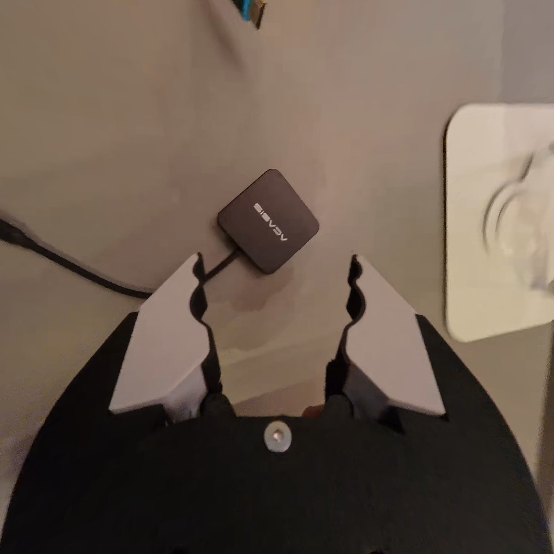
How far does the grey table located at (120, 120) lie from the point of view of this shot in centimeters?
Approx. 15.8 centimetres.
Work out whether point (469, 345) or point (241, 94) is the more distant one.
Point (469, 345).
I need the actual distance from the grey table located at (120, 120) to point (241, 94), not the on-screen one. [centimeters]
Approx. 8.7 centimetres.
Can you estimate how far point (197, 492) is from point (480, 92) in centimeters?
Approx. 34.4 centimetres.
closest to cam between point (197, 492) and point (545, 389)?
Point (197, 492).
Say which is more distant from the camera: point (228, 469) or point (228, 63).
Point (228, 63).
What depth does the camera see point (480, 92) at in centimeters?
Approx. 21.9 centimetres.
how far is point (545, 389) from point (228, 469) in real life
[centimeters]
Approx. 43.3 centimetres.
